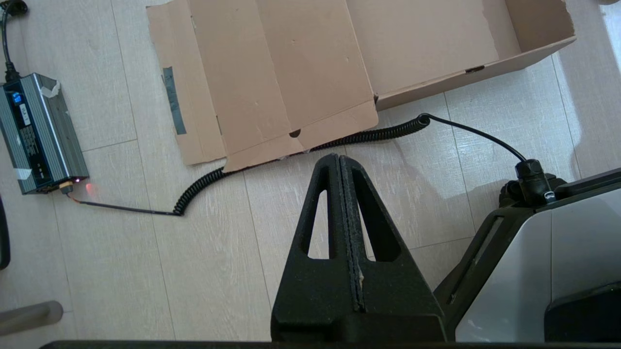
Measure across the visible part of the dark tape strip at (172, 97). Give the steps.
Actual size ≈ 14.5 cm
Opposite edges: (166, 68), (181, 134)
Size in pixels = √((181 - 166)² + (134 - 68)²) = 68 px
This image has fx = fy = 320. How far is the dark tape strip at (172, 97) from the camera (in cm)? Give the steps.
Depth = focal length · actual size / size in pixels = 320 · 14.5 / 68 = 68.2 cm
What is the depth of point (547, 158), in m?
0.594
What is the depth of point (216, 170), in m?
0.650
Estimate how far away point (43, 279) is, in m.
0.704
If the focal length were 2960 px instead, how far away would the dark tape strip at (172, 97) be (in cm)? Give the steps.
Depth = focal length · actual size / size in pixels = 2960 · 14.5 / 68 = 631.2 cm
